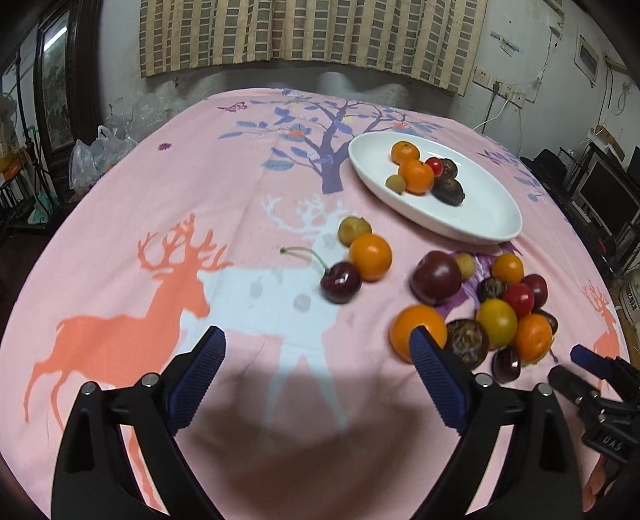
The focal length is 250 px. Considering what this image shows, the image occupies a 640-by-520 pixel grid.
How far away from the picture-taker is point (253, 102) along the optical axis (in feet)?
1.501

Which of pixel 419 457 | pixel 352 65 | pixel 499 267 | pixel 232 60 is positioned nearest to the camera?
pixel 419 457

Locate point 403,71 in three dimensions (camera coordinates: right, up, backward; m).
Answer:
(0.348, 0.773, -0.725)

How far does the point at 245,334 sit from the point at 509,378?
0.665 feet

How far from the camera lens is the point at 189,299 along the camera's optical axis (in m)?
0.163

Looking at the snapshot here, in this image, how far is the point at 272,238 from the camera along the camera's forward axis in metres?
0.213

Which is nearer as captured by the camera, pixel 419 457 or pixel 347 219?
pixel 419 457

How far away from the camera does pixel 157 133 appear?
13.56 inches

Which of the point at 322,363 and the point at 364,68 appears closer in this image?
the point at 322,363

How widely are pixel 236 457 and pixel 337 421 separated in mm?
64

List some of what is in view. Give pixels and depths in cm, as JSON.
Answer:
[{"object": "small orange", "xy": [370, 257], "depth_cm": 17.9}, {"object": "white oval plate", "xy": [480, 224], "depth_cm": 26.0}, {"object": "pink tablecloth", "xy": [160, 224], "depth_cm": 20.4}, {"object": "stemmed dark cherry", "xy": [340, 282], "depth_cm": 17.0}]

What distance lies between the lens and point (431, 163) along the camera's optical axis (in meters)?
0.303

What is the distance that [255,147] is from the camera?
322 mm

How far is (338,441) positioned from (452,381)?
85 millimetres

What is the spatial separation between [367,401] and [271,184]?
0.769 feet

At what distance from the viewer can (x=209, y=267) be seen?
0.183 m

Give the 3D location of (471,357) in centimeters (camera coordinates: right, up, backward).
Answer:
(10.7, -6.5, -13.7)

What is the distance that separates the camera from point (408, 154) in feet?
1.012
